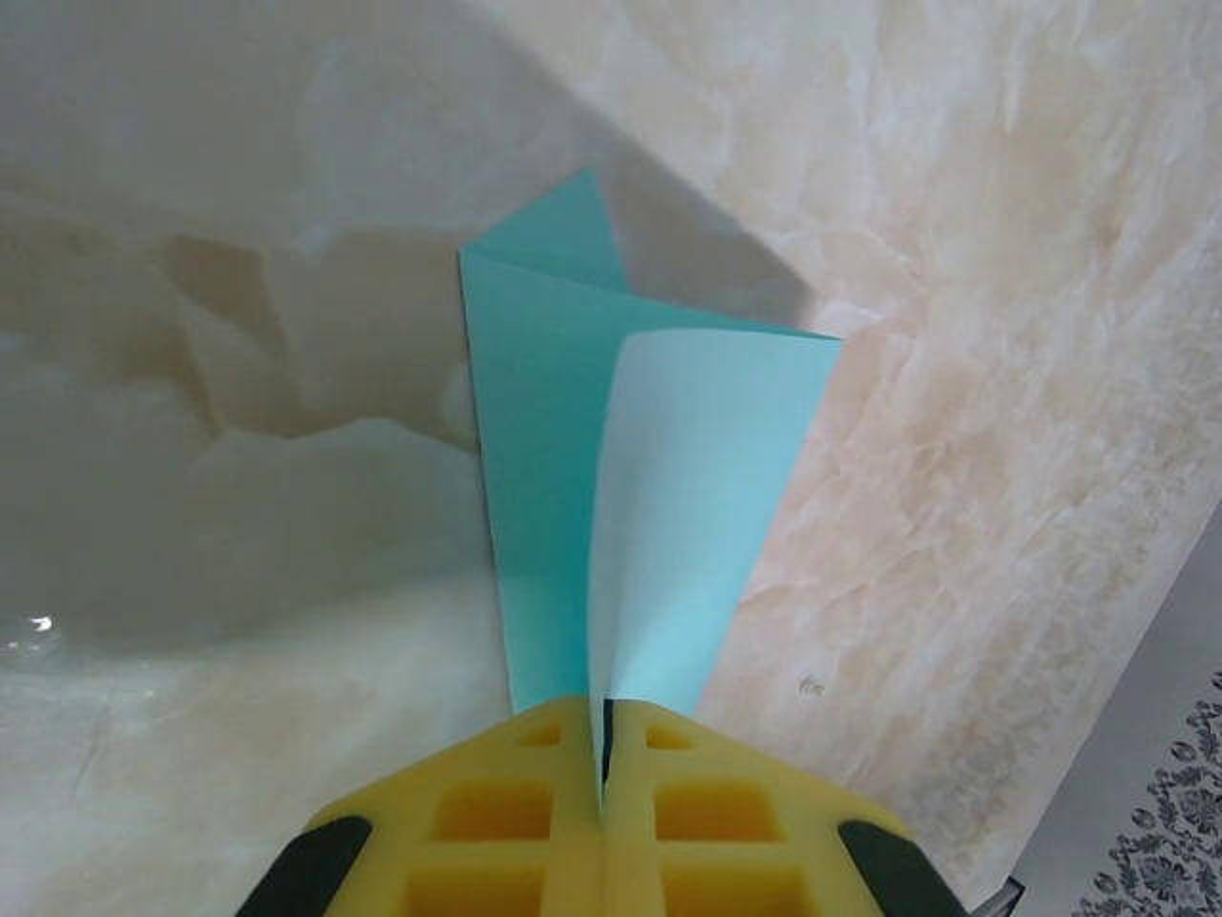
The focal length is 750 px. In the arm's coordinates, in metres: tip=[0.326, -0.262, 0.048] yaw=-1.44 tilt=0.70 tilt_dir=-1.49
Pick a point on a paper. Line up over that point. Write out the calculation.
Paper: at (642, 421)
Going straight down, the gripper lands at: (467, 609)
Gap right in the picture ≈ 0.030 m
Gap up in the picture ≈ 0.026 m
Picture right, in the arm's axes = (cos(yaw), sin(yaw)) = (cos(-1.44), sin(-1.44)) = (0.130, -0.991)
Picture up, in the arm's axes = (-sin(yaw), cos(yaw)) = (0.991, 0.130)
Move = gap right × picture right + gap up × picture up = 0.030 × (0.130, -0.991) + 0.026 × (0.991, 0.130) = (0.030, -0.026) m
Target = tip + move = (0.326, -0.262) + (0.030, -0.026) = (0.356, -0.288) m
Distance to move = √(0.030² + (-0.026)²) = 0.040 m
Lined up already (within 0.02 m)? 0.040 ≥ 0.02, so no
